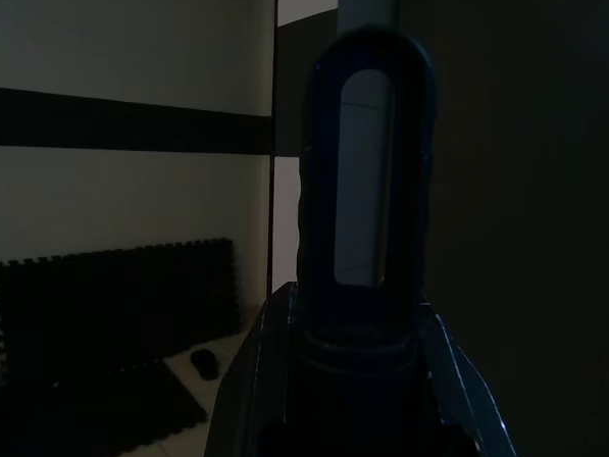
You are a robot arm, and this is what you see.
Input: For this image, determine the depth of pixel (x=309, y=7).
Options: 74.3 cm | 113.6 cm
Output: 74.3 cm
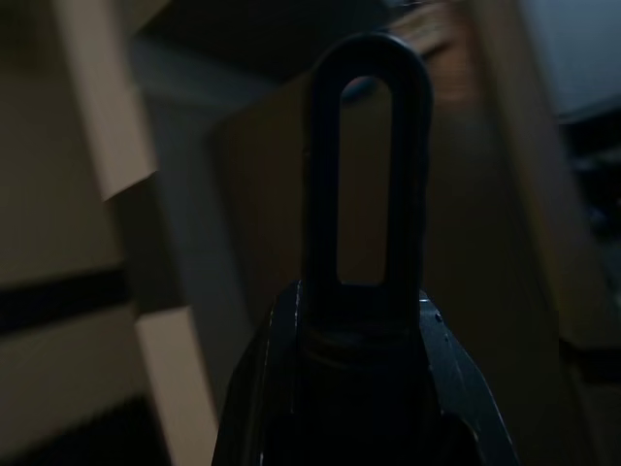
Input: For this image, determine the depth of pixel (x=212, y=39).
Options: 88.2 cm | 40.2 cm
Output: 88.2 cm
